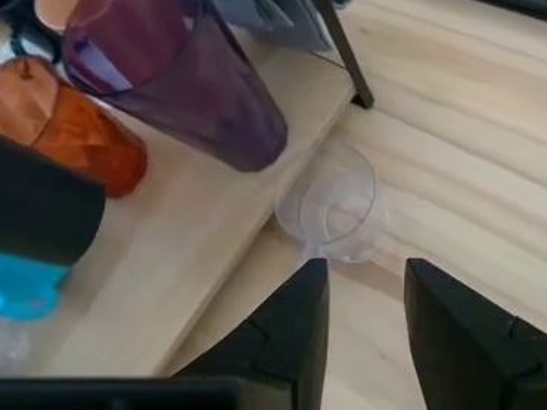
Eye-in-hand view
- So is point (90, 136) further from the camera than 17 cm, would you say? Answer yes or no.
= Yes.
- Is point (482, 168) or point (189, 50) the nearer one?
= point (189, 50)
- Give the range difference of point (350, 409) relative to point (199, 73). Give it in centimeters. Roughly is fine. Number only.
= 9
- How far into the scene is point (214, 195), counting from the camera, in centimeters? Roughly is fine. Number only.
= 41
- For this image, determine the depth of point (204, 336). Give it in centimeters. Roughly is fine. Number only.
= 42
